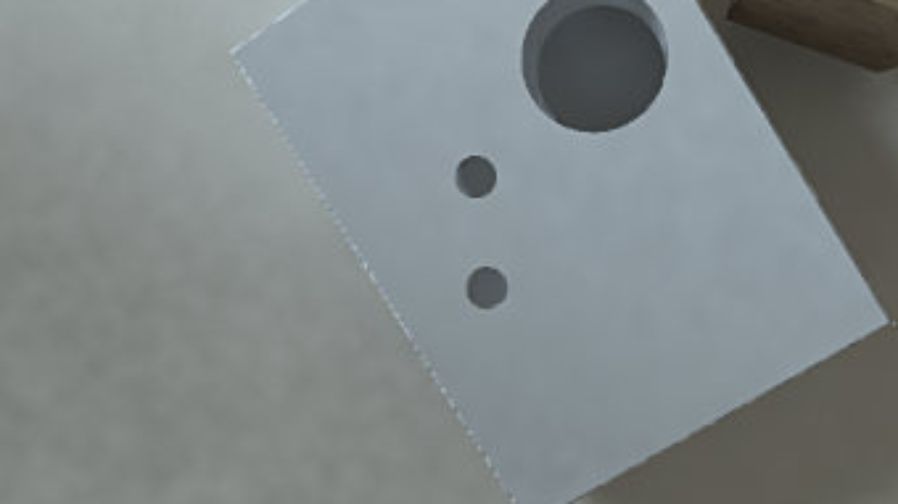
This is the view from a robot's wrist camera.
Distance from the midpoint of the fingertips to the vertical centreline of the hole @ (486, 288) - 2.7cm
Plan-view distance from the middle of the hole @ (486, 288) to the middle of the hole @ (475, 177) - 1.6cm
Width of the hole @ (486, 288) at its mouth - 0.6cm
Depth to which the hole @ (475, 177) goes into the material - 0.5cm
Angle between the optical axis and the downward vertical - 11 deg
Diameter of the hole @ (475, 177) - 0.6cm
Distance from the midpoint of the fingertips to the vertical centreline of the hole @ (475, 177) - 4.2cm
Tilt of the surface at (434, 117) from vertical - 90 deg
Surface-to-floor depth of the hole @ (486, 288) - 0.4cm
